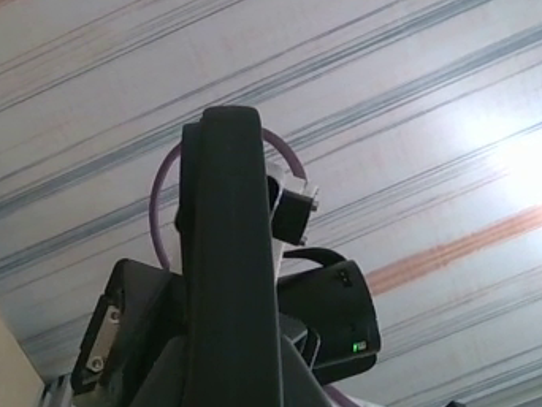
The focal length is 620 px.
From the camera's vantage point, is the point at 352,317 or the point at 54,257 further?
the point at 54,257

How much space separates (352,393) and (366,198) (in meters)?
0.297

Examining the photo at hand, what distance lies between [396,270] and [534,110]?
10.37 inches

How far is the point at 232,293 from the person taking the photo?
0.250ft

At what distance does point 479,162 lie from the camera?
2.601 ft

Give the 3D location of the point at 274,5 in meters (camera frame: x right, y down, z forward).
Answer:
(0.004, -0.224, 0.684)

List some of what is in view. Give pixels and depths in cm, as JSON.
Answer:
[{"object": "cased phone", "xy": [236, 281], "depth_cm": 7.7}]

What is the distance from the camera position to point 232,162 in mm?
92

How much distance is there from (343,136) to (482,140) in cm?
17.5

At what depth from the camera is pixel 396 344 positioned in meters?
0.885

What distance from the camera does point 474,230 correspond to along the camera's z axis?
830 millimetres

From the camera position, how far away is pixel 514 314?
890mm

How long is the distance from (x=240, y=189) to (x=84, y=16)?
641 mm

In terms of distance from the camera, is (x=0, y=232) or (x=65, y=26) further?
(x=0, y=232)

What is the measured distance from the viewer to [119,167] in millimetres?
733

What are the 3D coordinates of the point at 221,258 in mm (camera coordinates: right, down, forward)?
(-6, 7, 79)

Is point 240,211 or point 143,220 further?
point 143,220

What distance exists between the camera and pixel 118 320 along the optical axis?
273 mm
